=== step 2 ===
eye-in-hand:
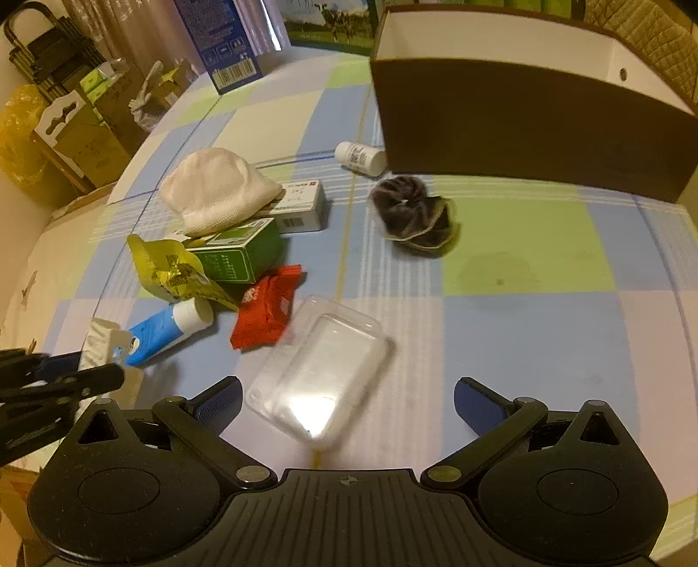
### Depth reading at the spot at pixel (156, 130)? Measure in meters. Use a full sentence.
Measured from the camera, the spot at pixel (156, 130) is 0.492 meters away.

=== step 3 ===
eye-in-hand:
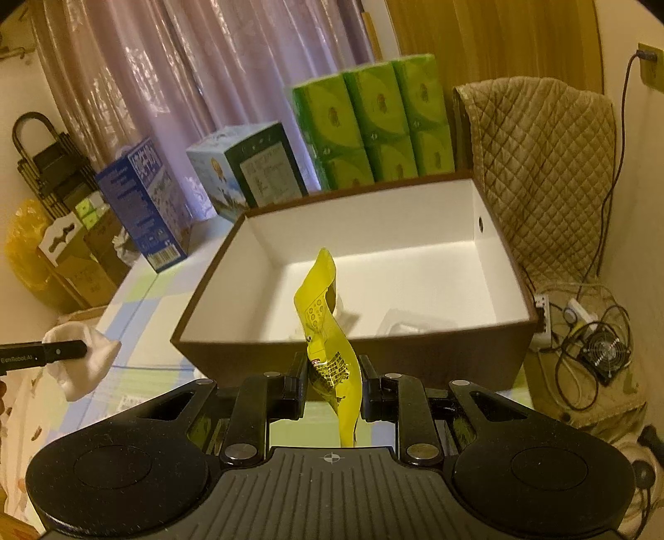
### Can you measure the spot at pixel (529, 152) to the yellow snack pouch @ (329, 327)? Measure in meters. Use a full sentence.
The yellow snack pouch @ (329, 327) lies at a distance from the spot at pixel (529, 152) of about 0.628 meters.

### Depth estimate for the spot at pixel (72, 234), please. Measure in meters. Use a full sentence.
Seen from the camera, the spot at pixel (72, 234) lies at a depth of 1.223 meters.

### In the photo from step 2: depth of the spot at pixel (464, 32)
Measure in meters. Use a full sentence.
The camera sees the spot at pixel (464, 32) at a depth of 0.309 meters.

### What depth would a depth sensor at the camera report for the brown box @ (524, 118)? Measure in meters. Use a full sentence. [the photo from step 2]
The camera depth at the brown box @ (524, 118) is 0.205 meters.

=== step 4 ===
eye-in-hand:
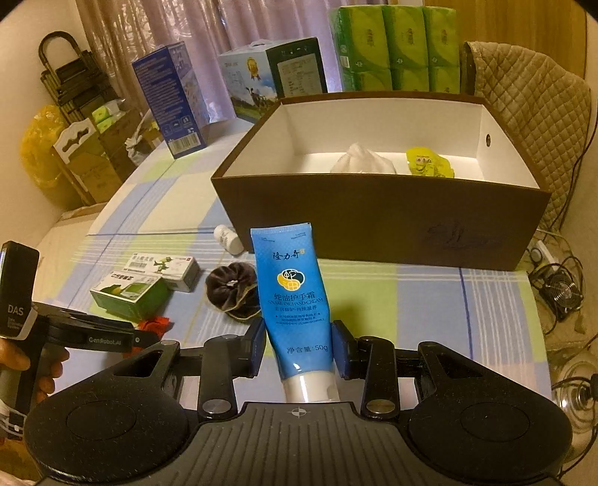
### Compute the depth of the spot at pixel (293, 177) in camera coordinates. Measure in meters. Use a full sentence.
In camera coordinates, the spot at pixel (293, 177) has a depth of 0.245 meters.

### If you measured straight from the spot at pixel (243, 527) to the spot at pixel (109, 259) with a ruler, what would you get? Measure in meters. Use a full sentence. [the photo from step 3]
From the spot at pixel (243, 527) to the spot at pixel (109, 259) it is 1.469 meters.

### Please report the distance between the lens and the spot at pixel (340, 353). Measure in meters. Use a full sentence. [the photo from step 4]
The range from the camera to the spot at pixel (340, 353) is 0.106 meters.

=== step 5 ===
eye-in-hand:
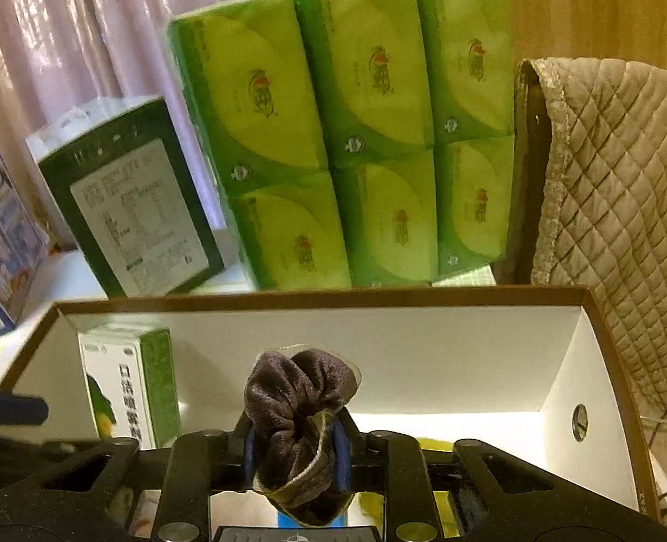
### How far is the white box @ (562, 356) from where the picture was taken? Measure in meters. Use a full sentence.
The white box @ (562, 356) is at a depth of 0.208 meters.

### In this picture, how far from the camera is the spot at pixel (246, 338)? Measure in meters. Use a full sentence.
In camera coordinates, the spot at pixel (246, 338) has a depth of 0.231 meters.

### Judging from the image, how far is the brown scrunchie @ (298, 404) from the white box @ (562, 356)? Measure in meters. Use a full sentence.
The 3D distance between the brown scrunchie @ (298, 404) and the white box @ (562, 356) comes to 0.171 meters.

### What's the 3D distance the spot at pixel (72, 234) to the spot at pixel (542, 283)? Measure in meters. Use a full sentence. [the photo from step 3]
As the crow flies, the spot at pixel (72, 234) to the spot at pixel (542, 283) is 2.044 meters.

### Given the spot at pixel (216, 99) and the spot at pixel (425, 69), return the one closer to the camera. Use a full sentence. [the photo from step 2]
Of the spot at pixel (216, 99) and the spot at pixel (425, 69), the camera is closer to the spot at pixel (425, 69).

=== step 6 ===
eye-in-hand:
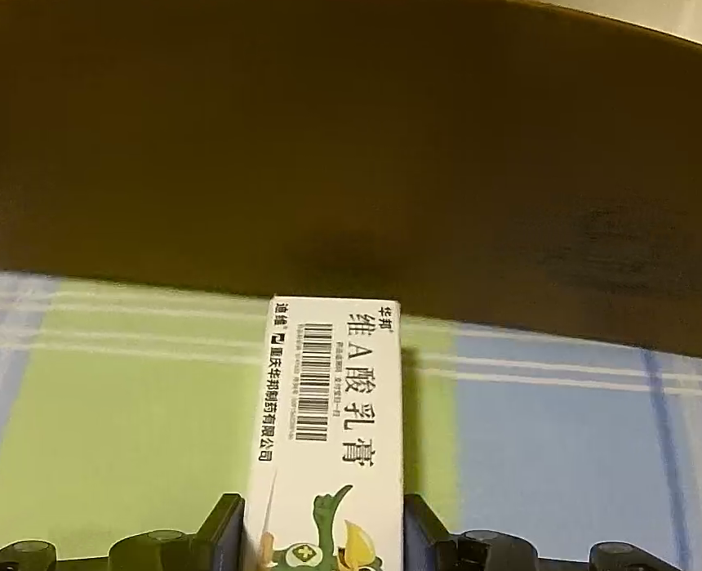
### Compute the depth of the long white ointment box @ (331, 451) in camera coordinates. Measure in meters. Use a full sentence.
The long white ointment box @ (331, 451) sits 0.134 meters from the camera.

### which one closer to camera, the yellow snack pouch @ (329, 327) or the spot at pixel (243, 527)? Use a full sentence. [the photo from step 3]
Between the yellow snack pouch @ (329, 327) and the spot at pixel (243, 527), the one that comes first in depth is the spot at pixel (243, 527).

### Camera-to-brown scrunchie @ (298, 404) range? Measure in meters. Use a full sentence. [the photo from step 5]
Looking through the camera, the brown scrunchie @ (298, 404) is about 0.120 meters away.

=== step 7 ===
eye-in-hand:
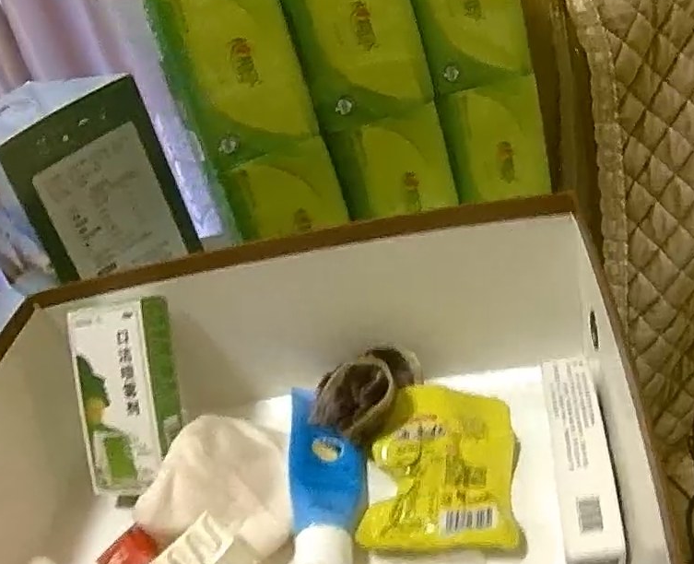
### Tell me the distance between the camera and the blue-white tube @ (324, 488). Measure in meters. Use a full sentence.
Measured from the camera, the blue-white tube @ (324, 488) is 0.352 meters away.

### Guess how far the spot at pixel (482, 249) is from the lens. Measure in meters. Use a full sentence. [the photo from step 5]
The camera depth at the spot at pixel (482, 249) is 0.372 meters.

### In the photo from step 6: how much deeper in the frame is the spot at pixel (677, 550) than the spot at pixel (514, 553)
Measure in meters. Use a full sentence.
Subtracting the depth of the spot at pixel (514, 553) from that of the spot at pixel (677, 550) gives 0.072 meters.

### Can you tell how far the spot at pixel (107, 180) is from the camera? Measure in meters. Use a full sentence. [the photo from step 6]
Looking through the camera, the spot at pixel (107, 180) is about 0.174 meters away.

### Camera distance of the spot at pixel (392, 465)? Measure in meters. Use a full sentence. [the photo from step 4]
The camera's distance to the spot at pixel (392, 465) comes out to 0.039 meters.

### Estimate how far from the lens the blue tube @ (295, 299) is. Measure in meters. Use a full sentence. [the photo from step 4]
In camera coordinates, the blue tube @ (295, 299) has a depth of 0.150 meters.

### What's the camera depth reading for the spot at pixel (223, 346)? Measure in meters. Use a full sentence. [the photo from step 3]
Seen from the camera, the spot at pixel (223, 346) lies at a depth of 0.270 meters.

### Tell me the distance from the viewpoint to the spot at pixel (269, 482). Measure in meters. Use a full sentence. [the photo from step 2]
Seen from the camera, the spot at pixel (269, 482) lies at a depth of 0.055 meters.

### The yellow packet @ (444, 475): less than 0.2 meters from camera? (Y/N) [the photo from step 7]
N.

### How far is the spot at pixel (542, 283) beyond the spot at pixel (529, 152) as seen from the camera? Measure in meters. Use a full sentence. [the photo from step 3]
The depth of the spot at pixel (542, 283) exceeds that of the spot at pixel (529, 152) by 0.199 meters.

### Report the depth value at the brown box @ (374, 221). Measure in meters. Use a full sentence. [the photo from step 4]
In camera coordinates, the brown box @ (374, 221) has a depth of 0.262 meters.

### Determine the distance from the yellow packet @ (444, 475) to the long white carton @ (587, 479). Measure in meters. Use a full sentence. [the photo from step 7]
Taking depth into account, the yellow packet @ (444, 475) and the long white carton @ (587, 479) are 0.080 meters apart.

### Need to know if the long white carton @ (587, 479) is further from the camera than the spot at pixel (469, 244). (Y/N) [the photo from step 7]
N.

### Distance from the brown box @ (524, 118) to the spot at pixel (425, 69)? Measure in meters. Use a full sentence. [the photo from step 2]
Measured point to point, the spot at pixel (425, 69) and the brown box @ (524, 118) are 0.089 meters apart.

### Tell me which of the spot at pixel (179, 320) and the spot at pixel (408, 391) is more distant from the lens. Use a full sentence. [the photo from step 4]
Ranking the spot at pixel (179, 320) and the spot at pixel (408, 391) by depth, the farther comes out as the spot at pixel (179, 320).

